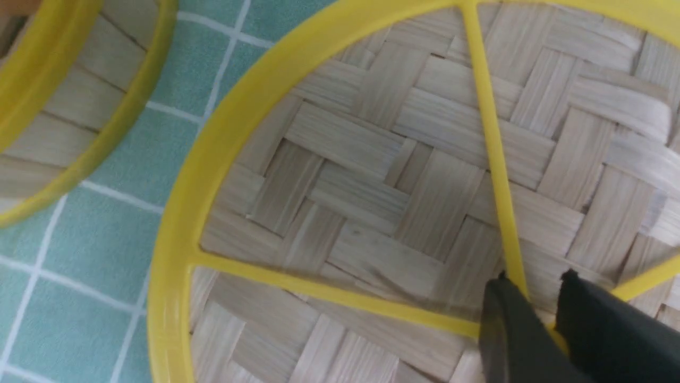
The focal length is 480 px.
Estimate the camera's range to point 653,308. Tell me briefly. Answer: The camera depth at point 653,308 is 18.0 cm.
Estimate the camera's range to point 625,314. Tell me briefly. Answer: The camera depth at point 625,314 is 9.6 cm.
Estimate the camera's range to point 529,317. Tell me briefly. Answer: The camera depth at point 529,317 is 9.8 cm.
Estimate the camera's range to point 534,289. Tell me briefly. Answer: The camera depth at point 534,289 is 19.0 cm.
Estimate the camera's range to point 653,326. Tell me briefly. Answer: The camera depth at point 653,326 is 9.2 cm.
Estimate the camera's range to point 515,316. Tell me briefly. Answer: The camera depth at point 515,316 is 9.8 cm.
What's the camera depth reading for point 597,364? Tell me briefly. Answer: Point 597,364 sits 10.3 cm from the camera.
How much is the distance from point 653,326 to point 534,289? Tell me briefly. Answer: From point 653,326 to point 534,289 it is 10.0 cm.
